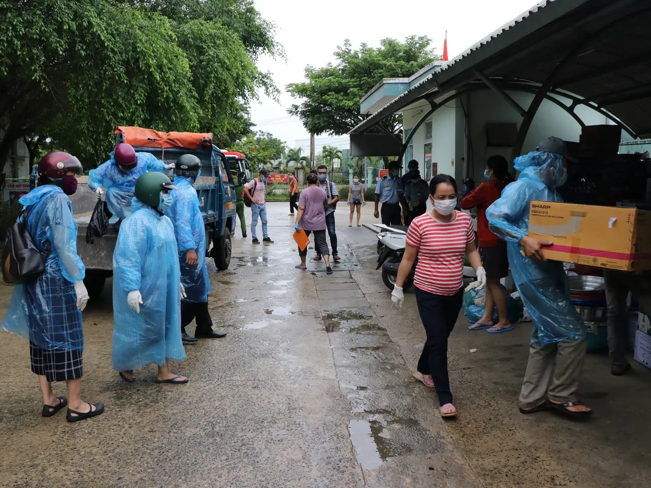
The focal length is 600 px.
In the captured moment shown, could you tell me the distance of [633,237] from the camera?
3.47 metres

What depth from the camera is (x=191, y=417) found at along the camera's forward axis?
13.9 ft

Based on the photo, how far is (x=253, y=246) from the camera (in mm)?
13731

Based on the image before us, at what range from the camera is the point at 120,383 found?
195 inches

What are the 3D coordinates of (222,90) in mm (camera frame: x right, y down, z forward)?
(-2643, -3938, 15485)

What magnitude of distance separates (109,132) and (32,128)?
267 inches

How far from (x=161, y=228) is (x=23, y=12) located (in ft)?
23.9

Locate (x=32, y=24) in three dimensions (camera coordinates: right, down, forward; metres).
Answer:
(-4.68, -3.51, 9.70)

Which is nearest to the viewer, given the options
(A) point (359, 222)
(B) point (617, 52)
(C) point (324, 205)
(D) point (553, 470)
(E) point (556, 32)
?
(D) point (553, 470)

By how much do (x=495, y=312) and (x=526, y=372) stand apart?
90.7 inches

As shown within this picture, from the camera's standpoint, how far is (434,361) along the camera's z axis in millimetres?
4259

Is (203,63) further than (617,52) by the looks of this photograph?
Yes

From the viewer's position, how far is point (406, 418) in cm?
421

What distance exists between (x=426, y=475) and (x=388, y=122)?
79.8 ft

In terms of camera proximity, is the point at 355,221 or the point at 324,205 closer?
the point at 324,205

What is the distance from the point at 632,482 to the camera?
3.23 m

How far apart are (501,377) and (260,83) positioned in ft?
50.9

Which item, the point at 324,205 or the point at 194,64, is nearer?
the point at 324,205

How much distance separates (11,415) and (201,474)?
176 cm

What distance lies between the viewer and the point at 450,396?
13.9 feet

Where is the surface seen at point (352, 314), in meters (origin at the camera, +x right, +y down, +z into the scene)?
(0.33, 0.86, 7.37)

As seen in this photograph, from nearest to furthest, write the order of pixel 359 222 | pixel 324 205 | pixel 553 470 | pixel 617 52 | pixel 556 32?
1. pixel 553 470
2. pixel 556 32
3. pixel 617 52
4. pixel 324 205
5. pixel 359 222

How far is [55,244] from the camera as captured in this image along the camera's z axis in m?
3.96
